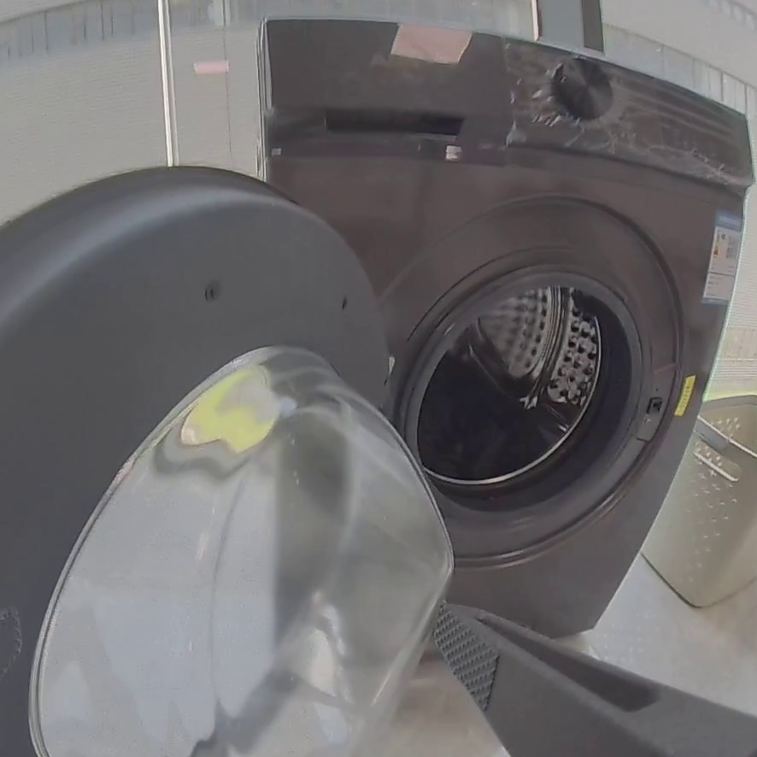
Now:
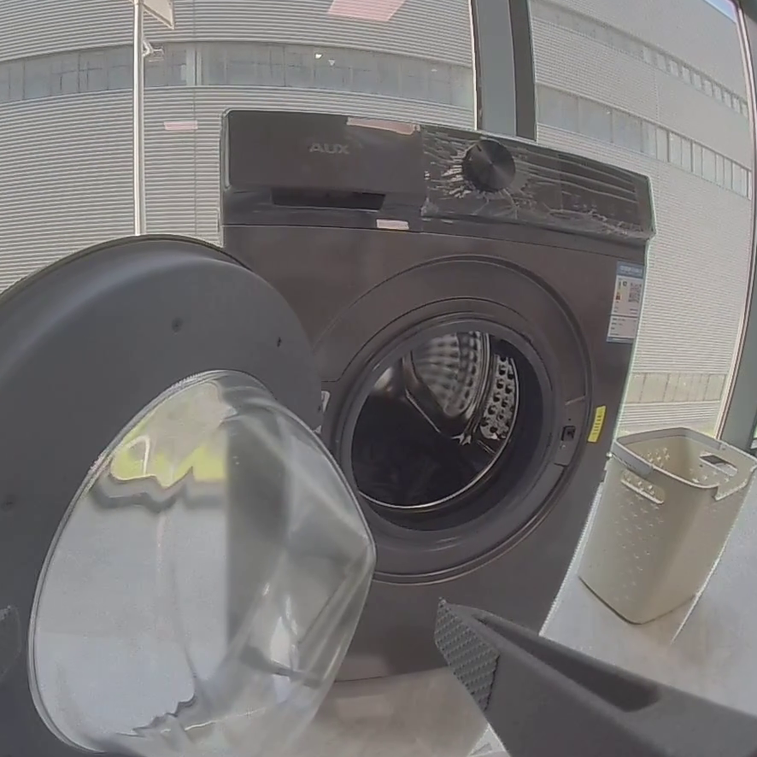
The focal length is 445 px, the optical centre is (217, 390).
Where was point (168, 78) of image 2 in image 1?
[196, 19]
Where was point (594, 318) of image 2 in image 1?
[690, 274]
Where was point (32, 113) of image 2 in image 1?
[47, 58]
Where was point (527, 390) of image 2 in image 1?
[614, 355]
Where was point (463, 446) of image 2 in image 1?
[529, 410]
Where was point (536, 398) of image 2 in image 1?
[625, 365]
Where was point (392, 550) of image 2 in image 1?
[458, 534]
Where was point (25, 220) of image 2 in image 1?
[47, 173]
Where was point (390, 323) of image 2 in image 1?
[467, 276]
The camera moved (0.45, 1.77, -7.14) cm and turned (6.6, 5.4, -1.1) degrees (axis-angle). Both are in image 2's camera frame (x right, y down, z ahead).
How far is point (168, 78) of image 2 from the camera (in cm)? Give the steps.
In image 1: (196, 19)
Lens distortion: too large to triangulate
Estimated depth: about 93.0 cm
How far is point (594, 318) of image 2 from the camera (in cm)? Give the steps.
In image 1: (690, 274)
Lens distortion: too large to triangulate
Estimated depth: about 46.5 cm
